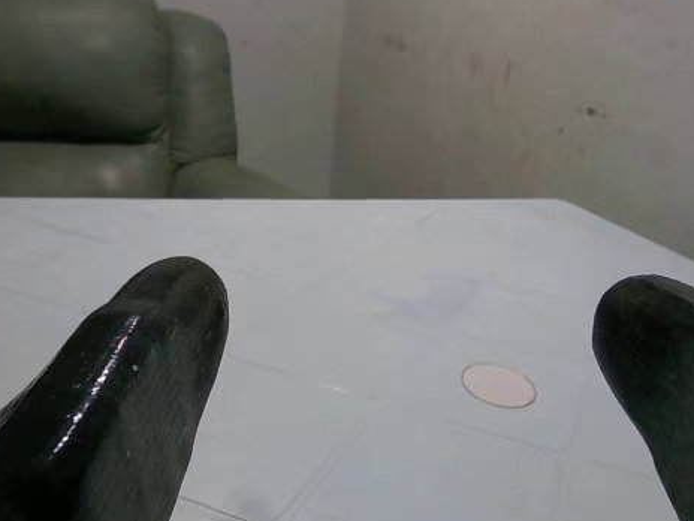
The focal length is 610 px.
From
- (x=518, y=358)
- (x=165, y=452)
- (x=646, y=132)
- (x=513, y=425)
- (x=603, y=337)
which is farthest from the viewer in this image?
(x=646, y=132)

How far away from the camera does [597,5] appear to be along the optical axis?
2.960 ft

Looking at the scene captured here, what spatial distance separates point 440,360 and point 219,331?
0.33 m

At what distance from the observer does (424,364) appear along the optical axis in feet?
1.33

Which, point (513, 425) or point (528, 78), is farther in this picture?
point (528, 78)

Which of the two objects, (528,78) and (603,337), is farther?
(528,78)

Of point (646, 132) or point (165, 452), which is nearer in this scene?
point (165, 452)

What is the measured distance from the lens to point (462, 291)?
1.723 ft

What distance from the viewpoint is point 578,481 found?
313mm

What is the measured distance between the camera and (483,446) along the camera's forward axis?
33.1 centimetres

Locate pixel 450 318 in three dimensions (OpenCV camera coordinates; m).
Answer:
(0.082, 0.045, 0.475)

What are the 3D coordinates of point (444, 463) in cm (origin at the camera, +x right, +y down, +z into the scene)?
(5.1, 10.5, 31.5)

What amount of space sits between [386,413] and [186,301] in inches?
10.98

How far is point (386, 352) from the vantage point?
0.41 m

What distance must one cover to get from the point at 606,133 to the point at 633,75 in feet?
0.30

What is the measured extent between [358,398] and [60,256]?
0.28 metres

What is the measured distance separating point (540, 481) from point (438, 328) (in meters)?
0.16

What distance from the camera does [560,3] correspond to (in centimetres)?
96.4

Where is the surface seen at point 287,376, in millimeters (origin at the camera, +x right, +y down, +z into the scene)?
(-35, 70, 372)

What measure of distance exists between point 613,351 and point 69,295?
408 mm

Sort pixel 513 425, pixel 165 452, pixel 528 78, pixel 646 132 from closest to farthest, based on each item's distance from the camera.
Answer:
1. pixel 165 452
2. pixel 513 425
3. pixel 646 132
4. pixel 528 78

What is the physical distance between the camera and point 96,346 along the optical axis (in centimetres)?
7.1

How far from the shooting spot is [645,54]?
2.768 feet
